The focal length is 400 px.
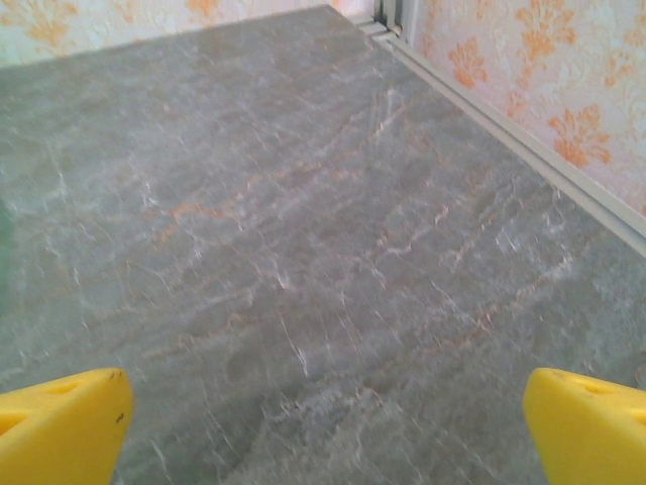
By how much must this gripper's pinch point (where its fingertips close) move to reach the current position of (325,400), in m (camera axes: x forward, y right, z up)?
(0.060, -0.001, -0.028)

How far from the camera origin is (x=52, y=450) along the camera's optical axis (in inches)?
2.72

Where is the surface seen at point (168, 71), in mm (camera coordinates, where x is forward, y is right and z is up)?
(340, -138, 146)

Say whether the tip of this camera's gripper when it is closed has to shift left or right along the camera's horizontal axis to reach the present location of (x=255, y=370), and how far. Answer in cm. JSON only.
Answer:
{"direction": "left", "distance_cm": 3.0}

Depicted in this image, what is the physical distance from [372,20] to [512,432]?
44.1cm

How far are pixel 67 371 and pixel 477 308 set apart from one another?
0.180m

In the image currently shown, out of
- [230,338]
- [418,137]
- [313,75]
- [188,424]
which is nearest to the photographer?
[188,424]

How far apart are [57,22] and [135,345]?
0.340 meters

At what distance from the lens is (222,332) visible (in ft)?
0.572

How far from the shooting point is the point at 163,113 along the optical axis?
0.970ft

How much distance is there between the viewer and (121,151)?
0.266 meters

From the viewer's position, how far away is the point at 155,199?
0.233 metres

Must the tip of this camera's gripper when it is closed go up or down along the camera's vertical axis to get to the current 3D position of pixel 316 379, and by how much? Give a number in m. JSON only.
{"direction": "down", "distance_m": 0.021}

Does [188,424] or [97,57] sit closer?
[188,424]

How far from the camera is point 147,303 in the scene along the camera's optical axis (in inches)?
7.31

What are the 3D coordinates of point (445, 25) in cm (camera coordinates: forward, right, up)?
(40.3, 12.2, 21.9)

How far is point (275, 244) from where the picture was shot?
207 millimetres

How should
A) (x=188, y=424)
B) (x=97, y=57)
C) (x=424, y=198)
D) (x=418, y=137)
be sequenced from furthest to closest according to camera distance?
(x=97, y=57) > (x=418, y=137) > (x=424, y=198) > (x=188, y=424)

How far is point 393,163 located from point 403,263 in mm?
79

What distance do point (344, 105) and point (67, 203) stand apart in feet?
0.641

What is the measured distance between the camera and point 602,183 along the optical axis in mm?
298

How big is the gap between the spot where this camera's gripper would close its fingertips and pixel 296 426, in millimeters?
66

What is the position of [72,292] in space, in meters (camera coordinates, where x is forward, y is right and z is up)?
(0.191, -0.125, -0.026)

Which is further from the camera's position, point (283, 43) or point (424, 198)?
point (283, 43)

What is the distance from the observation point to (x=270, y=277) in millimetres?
193

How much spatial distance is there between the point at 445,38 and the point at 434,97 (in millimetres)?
155

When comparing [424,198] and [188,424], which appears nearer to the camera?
[188,424]
